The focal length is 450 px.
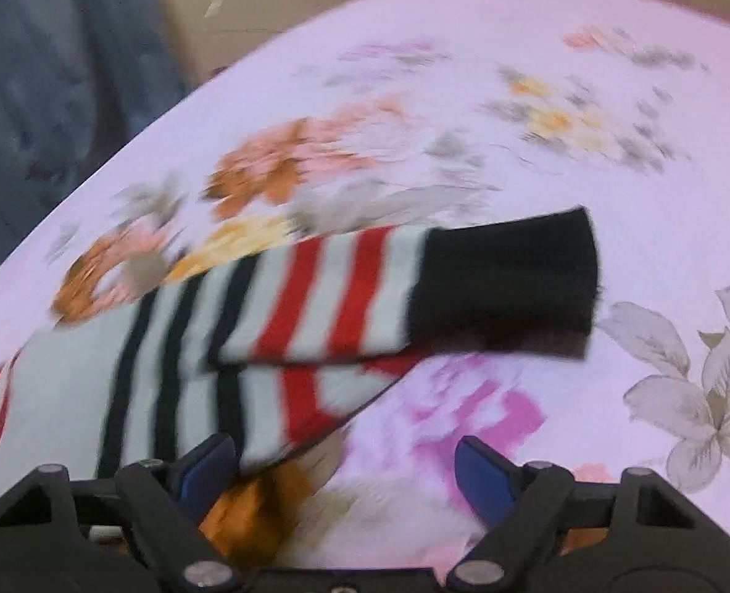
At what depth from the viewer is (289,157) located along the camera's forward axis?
12.49 inches

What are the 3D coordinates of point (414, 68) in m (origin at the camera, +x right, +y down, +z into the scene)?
(0.044, -0.198, 0.362)

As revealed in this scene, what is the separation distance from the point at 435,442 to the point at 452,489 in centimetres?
1.9

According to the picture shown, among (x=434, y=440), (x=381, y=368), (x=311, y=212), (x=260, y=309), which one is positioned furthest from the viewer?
(x=311, y=212)

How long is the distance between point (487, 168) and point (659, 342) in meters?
0.140

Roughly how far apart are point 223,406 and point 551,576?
164mm

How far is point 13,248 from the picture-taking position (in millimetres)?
1183

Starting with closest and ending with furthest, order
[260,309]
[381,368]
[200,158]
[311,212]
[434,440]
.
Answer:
[434,440] < [381,368] < [260,309] < [311,212] < [200,158]

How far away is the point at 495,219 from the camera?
226mm

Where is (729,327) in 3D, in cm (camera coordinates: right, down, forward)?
(15.8, 0.9, 15.3)

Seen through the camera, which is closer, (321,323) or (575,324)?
(575,324)

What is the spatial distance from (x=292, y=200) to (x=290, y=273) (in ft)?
0.248

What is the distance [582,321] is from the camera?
6.45 inches

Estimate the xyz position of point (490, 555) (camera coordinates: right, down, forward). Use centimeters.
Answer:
(1.9, 3.8, 5.9)

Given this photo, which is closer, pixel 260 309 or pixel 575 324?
pixel 575 324

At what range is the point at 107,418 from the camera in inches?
8.04

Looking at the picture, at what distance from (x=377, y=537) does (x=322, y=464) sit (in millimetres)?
37

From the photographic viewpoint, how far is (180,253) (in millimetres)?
280

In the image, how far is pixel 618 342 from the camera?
6.51 inches

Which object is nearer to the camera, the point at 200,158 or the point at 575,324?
the point at 575,324

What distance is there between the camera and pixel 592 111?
0.877ft

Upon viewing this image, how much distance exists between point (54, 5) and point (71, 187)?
59.2 centimetres

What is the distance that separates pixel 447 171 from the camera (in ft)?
0.856
